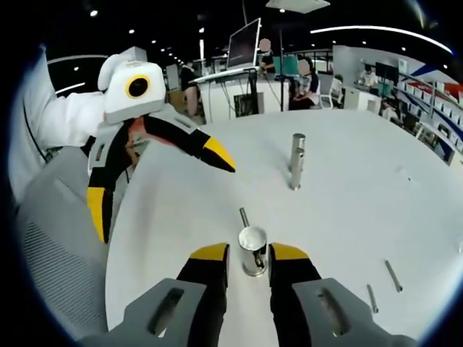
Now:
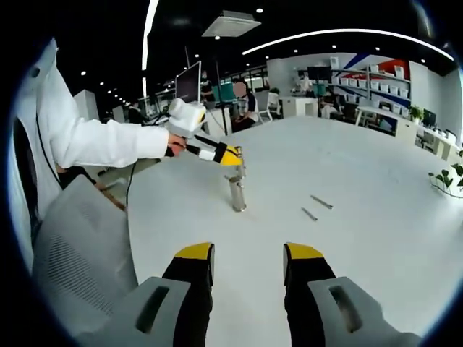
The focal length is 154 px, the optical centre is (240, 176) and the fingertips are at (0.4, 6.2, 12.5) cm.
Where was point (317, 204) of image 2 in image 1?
[389, 277]
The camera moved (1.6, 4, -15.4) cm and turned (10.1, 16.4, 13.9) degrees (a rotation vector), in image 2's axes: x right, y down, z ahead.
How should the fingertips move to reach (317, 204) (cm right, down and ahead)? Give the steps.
Same point in image 1: (389, 277)
Lens distortion: too large to triangulate
Depth by eye: about 26.3 cm
Right of the camera: about 14.7 cm
Down from the camera: about 5.2 cm
Offset = (right, down, depth) - fingertips = (14.7, 5.2, 26.3) - (0.4, 6.2, 12.5) = (14.3, -1.0, 13.8) cm
If I closed now, would that point be between the fingertips? no
